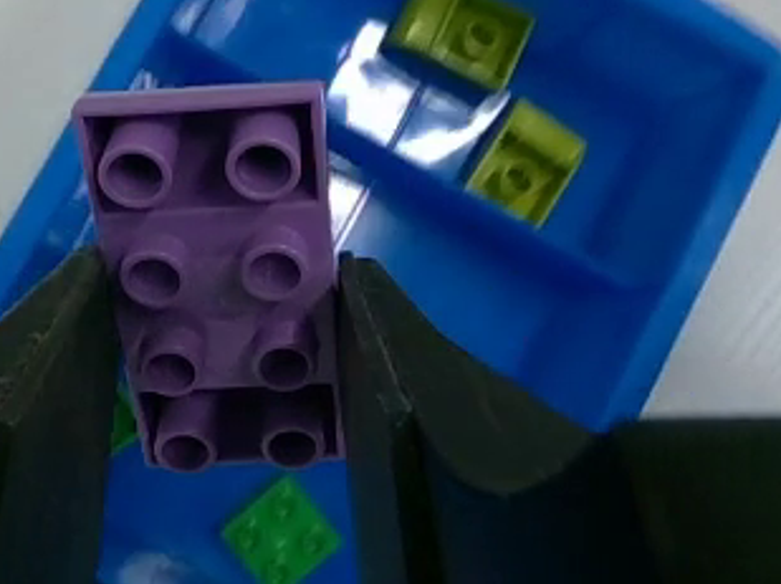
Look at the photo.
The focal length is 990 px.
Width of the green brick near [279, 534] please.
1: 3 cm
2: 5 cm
1

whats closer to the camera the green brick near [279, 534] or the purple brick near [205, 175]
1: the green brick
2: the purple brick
2

